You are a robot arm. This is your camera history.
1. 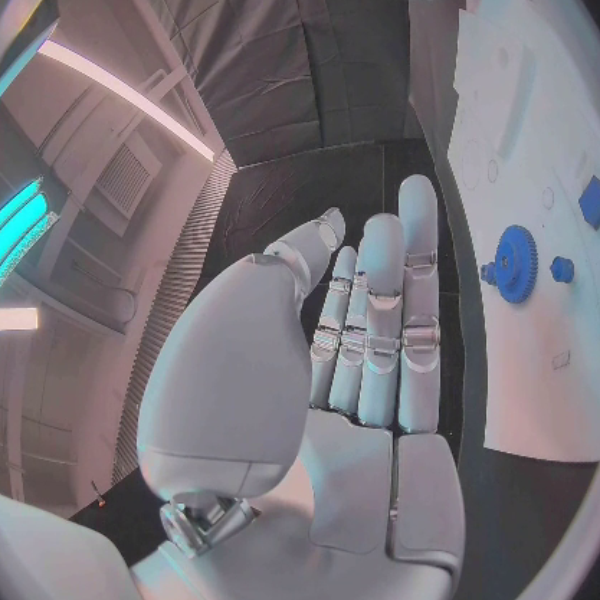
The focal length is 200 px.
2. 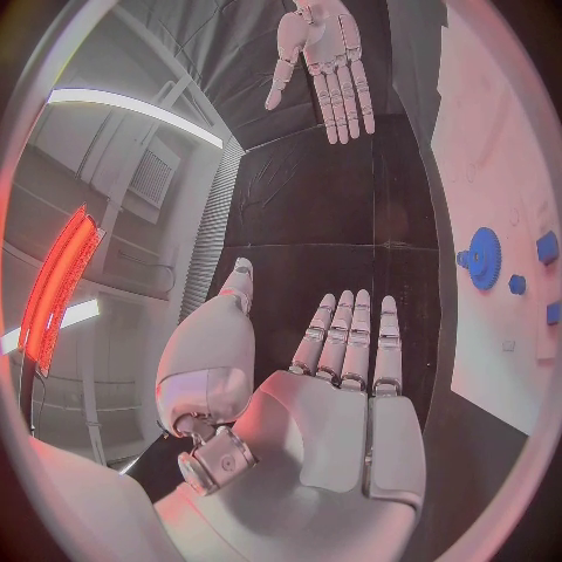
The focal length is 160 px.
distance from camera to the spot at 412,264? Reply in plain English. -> The spot at 412,264 sits about 49 centimetres away.
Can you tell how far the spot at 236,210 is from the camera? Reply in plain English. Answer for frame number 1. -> Roughly 130 centimetres from the viewpoint.
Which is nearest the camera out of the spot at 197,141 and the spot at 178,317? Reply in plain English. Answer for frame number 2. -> the spot at 178,317
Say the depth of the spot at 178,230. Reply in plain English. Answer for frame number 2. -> The depth is 169 centimetres.
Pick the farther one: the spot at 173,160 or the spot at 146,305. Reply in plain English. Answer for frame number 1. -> It would be the spot at 173,160.
